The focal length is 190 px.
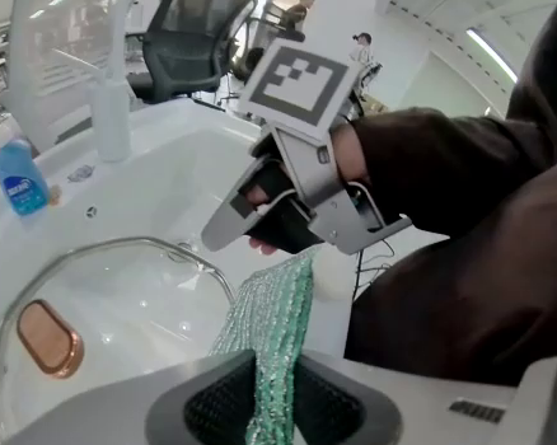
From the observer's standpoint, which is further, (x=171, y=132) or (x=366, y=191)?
(x=171, y=132)

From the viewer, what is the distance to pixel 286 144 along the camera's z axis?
12.4 cm

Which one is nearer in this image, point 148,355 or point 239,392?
point 239,392

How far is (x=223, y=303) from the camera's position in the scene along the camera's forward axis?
312 mm

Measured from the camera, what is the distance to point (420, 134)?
116mm

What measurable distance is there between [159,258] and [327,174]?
0.331m

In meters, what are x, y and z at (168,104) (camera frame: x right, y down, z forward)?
(-0.238, -0.276, 0.376)

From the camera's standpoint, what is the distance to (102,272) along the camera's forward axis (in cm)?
22.9

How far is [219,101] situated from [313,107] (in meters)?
2.408

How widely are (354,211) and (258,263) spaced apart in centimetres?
27.7

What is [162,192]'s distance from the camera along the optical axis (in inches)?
13.48

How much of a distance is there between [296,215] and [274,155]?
2.54 inches

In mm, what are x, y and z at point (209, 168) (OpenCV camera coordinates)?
(-154, -126, 422)

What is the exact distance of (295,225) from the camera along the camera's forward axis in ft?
0.637

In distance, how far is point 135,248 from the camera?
0.972 feet

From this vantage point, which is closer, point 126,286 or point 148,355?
point 148,355

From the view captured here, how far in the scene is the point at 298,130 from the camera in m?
0.118
